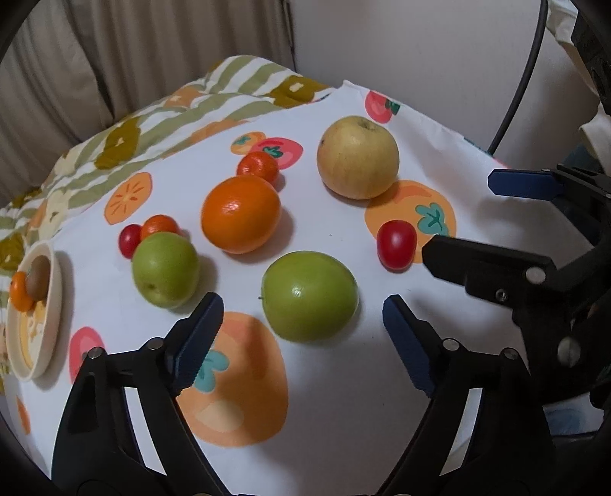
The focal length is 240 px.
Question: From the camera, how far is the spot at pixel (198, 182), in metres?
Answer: about 0.23 m

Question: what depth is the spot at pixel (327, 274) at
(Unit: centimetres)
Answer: about 12 cm

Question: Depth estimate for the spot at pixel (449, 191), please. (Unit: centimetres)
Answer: about 19 cm

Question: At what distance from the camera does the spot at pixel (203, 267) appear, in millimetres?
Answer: about 174 mm

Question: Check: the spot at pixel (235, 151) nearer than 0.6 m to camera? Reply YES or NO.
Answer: YES

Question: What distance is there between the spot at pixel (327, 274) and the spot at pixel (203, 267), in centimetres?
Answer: about 11 cm

